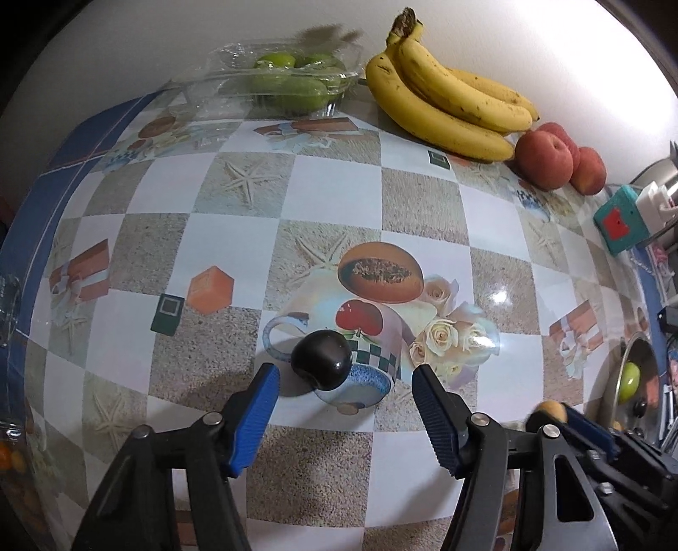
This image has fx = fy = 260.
Tell me how wide the small dark round fruit located at (x=321, y=358) is.
1.1 inches
How far into the scene is the small dark round fruit located at (x=321, y=358), counting from the camera?
4.5 inches
